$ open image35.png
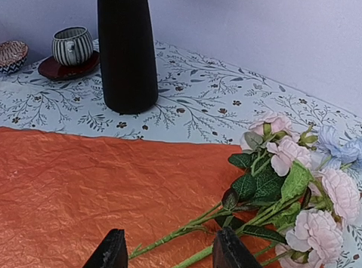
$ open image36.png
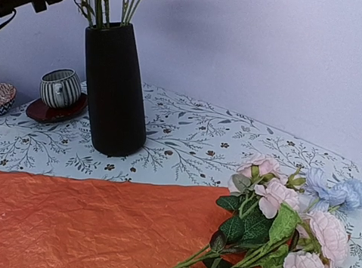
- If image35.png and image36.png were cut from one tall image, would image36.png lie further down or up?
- up
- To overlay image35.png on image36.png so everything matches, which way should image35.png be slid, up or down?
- down
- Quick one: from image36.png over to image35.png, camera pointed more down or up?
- down
